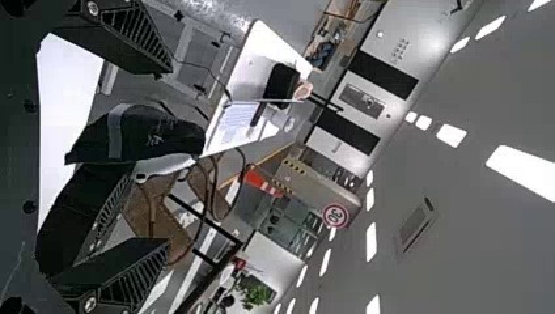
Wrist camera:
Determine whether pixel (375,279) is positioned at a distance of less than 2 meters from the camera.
no
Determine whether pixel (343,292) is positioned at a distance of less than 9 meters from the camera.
yes
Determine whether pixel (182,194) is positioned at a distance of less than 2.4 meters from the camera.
no
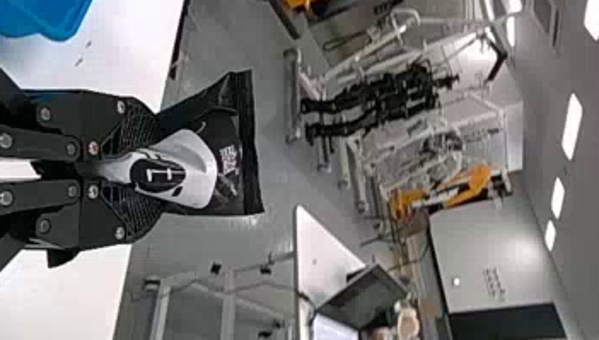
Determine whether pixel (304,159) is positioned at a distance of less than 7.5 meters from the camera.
yes
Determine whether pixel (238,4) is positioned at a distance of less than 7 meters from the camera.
yes
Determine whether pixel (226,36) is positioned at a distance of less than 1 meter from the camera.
no
